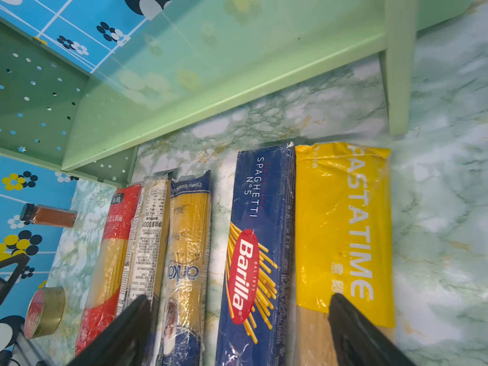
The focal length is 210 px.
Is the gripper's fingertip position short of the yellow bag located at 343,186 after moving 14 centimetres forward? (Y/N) N.
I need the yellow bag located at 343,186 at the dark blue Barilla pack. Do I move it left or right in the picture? Left.
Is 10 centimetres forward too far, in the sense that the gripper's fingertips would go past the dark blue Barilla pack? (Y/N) Y.
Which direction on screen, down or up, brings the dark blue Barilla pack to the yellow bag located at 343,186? Up.
